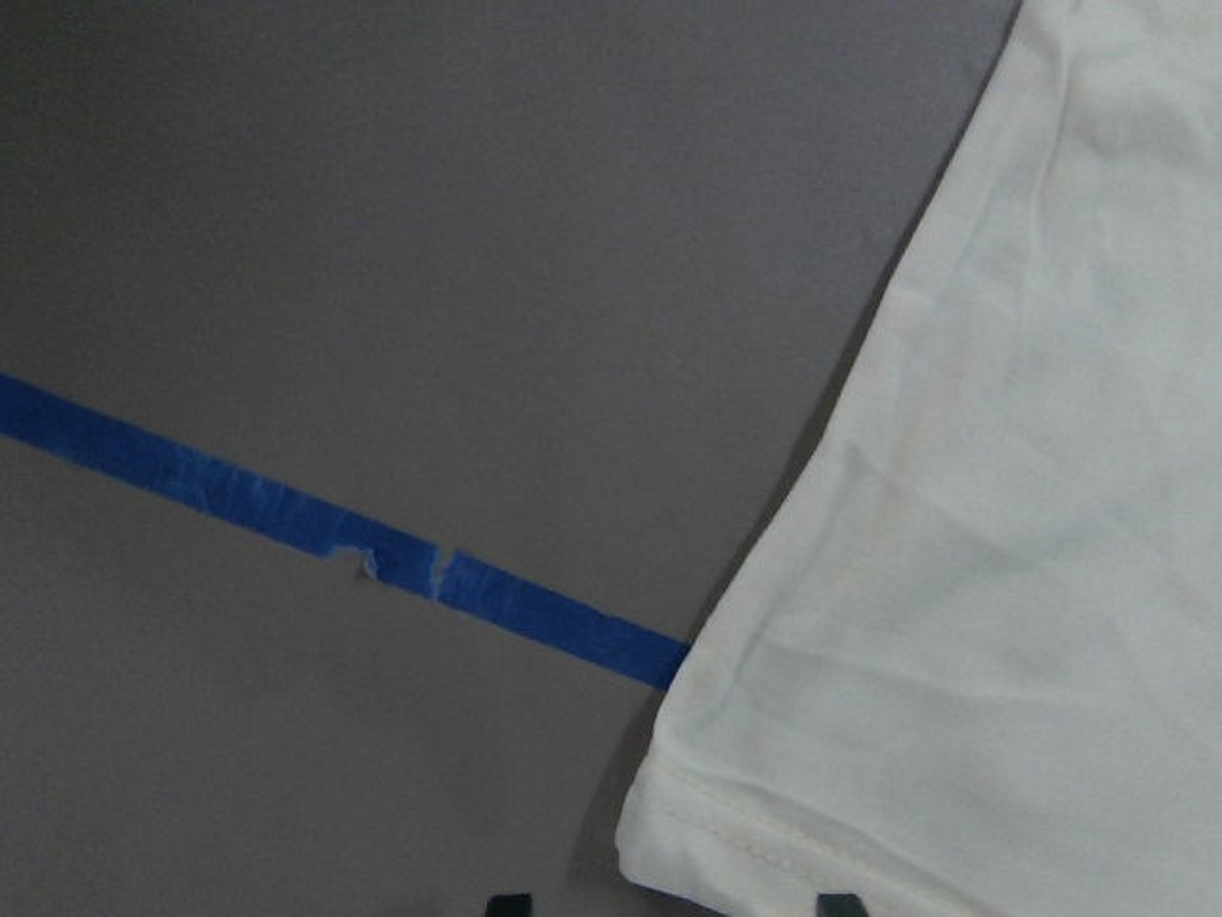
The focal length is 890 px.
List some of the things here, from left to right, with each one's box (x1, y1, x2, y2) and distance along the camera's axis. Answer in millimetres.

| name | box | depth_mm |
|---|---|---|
| blue tape | [0, 374, 687, 690] | 164 |
| white cloth | [617, 0, 1222, 917] | 181 |

